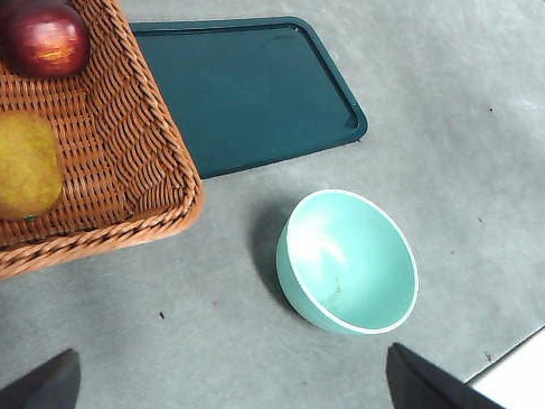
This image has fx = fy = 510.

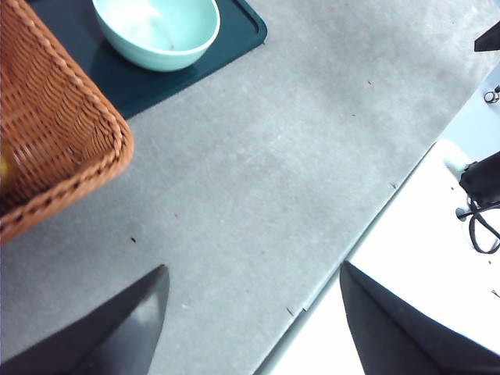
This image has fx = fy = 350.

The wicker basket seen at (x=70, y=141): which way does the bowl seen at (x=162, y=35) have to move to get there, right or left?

left

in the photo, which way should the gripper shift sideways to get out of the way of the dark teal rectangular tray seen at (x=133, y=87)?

right

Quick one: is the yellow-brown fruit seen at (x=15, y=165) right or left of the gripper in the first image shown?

left

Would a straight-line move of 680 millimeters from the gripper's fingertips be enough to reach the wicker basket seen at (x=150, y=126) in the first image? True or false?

True

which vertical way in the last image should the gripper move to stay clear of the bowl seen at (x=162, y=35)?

down

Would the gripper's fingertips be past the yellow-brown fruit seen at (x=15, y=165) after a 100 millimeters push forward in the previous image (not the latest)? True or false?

False

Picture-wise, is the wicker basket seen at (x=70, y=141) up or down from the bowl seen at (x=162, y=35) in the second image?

down

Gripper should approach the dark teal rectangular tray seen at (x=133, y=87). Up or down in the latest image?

up

